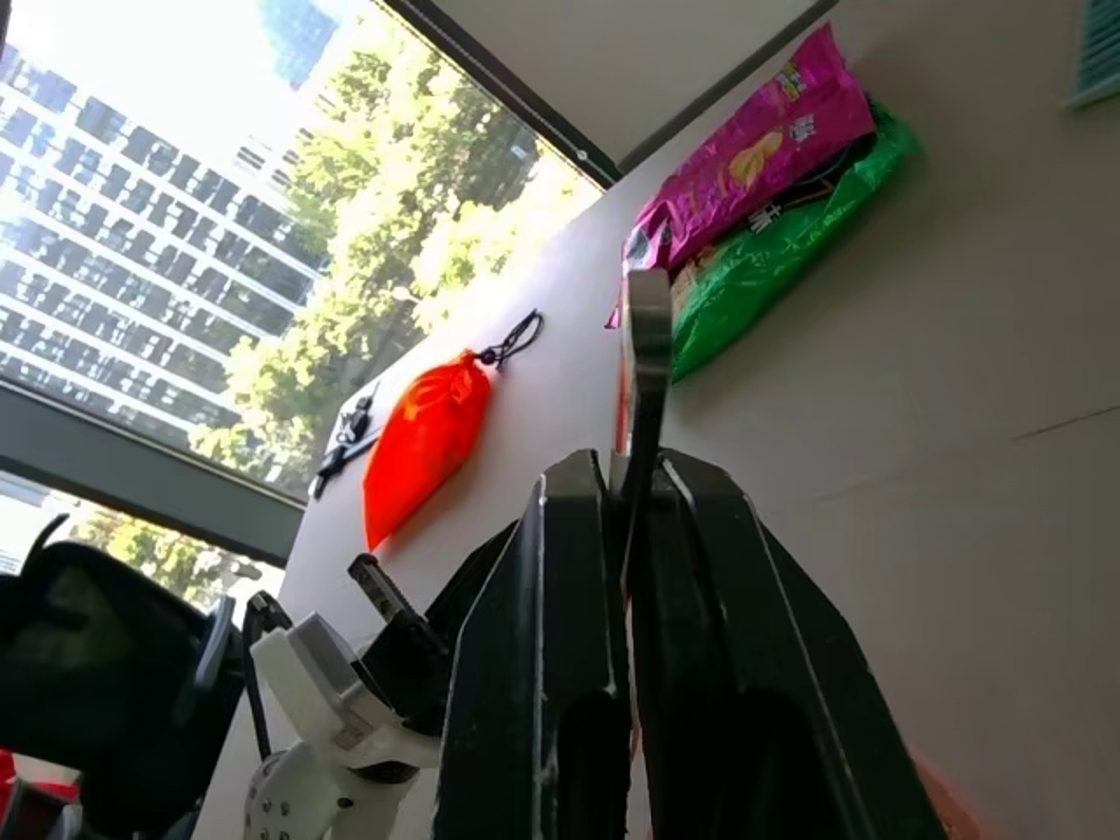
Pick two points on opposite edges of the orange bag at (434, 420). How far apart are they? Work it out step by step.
True span ≈ 8.2 cm
Opposite edges: (399, 400), (475, 443)
Span in the image = sqrt((475 - 399)^2 + (443 - 400)^2) = 87 px
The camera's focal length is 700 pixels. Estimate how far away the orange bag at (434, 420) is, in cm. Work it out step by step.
Distance = focal length * true span / span in the image = 700 * 8.2 / 87 = 66.0 cm
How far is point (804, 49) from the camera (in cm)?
45.4
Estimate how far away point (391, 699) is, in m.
0.284
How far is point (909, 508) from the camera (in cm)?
29.6
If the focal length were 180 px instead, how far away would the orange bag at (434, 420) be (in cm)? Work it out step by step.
Distance = focal length * true span / span in the image = 180 * 8.2 / 87 = 17.0 cm
